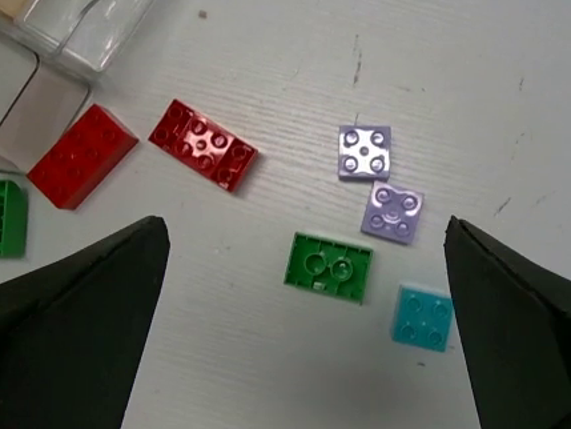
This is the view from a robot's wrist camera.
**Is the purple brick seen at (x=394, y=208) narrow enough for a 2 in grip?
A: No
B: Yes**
B

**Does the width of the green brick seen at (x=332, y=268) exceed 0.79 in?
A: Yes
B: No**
A

